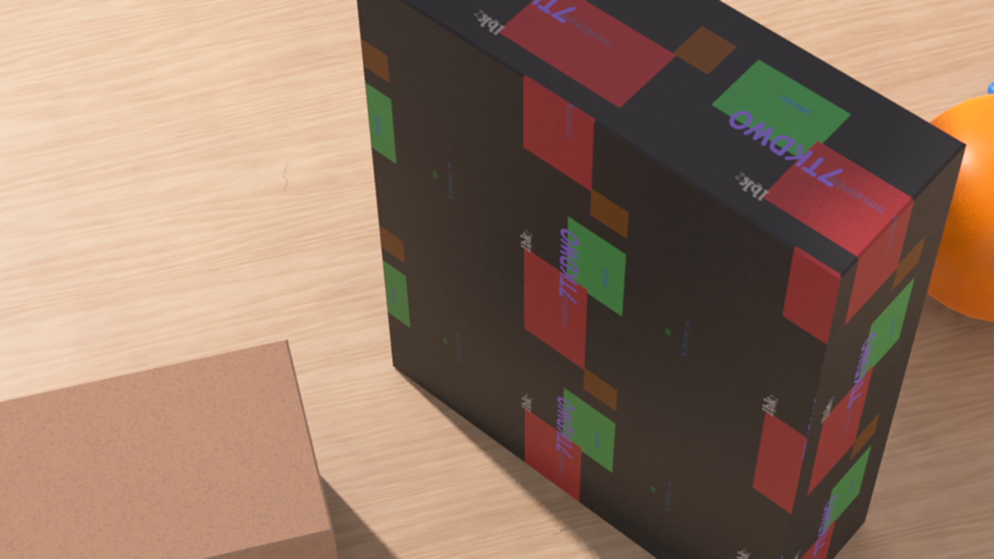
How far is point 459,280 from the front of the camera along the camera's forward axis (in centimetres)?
66.1

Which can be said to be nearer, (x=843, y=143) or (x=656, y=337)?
(x=843, y=143)

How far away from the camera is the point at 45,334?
0.755m

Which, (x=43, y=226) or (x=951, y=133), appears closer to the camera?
(x=951, y=133)

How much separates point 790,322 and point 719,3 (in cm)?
9.4

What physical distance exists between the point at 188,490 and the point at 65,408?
0.051 metres

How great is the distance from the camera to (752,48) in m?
0.559

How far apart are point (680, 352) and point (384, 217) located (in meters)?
0.125

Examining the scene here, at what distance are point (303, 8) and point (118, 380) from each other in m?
0.251

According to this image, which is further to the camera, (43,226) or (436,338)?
(43,226)

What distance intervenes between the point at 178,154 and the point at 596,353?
0.246 meters

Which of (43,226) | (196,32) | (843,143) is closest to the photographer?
(843,143)

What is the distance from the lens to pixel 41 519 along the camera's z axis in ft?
2.034

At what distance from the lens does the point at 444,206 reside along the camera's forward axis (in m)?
0.635

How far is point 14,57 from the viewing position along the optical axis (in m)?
0.837

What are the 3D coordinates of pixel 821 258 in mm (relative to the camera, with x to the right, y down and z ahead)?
(82, -5, 517)

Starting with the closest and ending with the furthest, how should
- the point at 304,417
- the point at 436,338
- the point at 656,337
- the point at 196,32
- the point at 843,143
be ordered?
1. the point at 843,143
2. the point at 656,337
3. the point at 304,417
4. the point at 436,338
5. the point at 196,32

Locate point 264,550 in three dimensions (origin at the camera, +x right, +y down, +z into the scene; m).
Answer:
(-0.070, 0.082, 0.615)

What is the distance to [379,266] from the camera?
2.531 ft

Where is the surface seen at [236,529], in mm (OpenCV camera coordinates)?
(-79, 76, 617)

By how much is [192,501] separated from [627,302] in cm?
14.7

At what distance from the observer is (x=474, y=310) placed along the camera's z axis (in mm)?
668

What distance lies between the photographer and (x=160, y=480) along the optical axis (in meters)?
0.627
